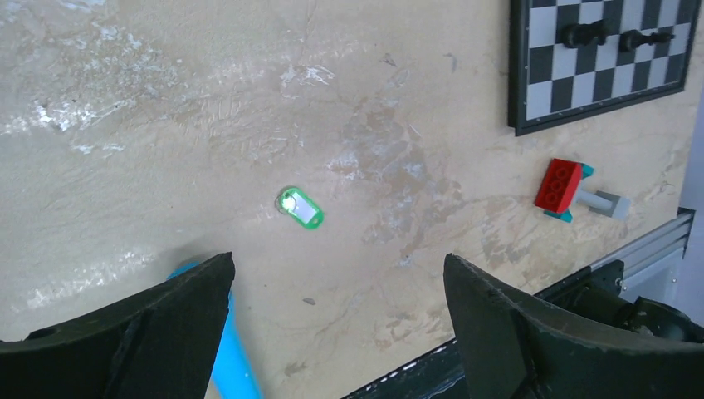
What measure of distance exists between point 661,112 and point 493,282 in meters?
0.599

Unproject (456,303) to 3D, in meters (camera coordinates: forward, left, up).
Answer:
(0.129, -0.036, -0.037)

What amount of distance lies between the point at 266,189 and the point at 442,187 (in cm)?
18.7

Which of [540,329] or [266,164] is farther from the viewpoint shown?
[266,164]

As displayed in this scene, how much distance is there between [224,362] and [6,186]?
7.62 inches

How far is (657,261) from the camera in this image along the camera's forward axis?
2.082 ft

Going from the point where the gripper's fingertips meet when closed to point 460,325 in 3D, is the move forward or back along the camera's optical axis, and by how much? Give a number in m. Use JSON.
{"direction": "back", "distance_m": 0.024}

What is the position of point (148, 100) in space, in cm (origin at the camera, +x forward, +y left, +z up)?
(24.8, 14.7, 7.2)

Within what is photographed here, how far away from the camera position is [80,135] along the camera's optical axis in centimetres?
23.8

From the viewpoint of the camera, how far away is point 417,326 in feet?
1.399

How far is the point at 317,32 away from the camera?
28.4cm

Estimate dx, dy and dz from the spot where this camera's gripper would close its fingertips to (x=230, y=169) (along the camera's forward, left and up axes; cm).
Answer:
(13.7, 9.4, 5.1)

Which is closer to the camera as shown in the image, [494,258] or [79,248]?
[79,248]

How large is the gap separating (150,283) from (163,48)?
179 millimetres

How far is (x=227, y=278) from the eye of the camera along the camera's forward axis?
138 millimetres

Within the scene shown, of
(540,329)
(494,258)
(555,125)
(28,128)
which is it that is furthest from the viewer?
(494,258)

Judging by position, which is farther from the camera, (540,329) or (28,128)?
(28,128)

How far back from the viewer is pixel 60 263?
25.3 centimetres

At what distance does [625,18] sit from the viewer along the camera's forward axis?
1.314ft

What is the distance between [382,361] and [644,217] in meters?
0.505

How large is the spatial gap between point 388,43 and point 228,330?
27.6 centimetres

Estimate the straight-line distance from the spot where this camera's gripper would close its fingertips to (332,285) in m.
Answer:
0.219

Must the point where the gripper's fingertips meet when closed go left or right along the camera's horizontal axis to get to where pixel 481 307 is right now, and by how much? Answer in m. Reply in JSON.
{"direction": "right", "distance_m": 0.044}

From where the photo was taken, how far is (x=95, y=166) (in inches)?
9.69

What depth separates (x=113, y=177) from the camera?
0.828ft

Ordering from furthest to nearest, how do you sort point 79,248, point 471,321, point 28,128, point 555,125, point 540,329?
point 555,125
point 79,248
point 28,128
point 471,321
point 540,329

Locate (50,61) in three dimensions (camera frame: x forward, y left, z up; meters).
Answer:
(0.221, 0.193, 0.088)
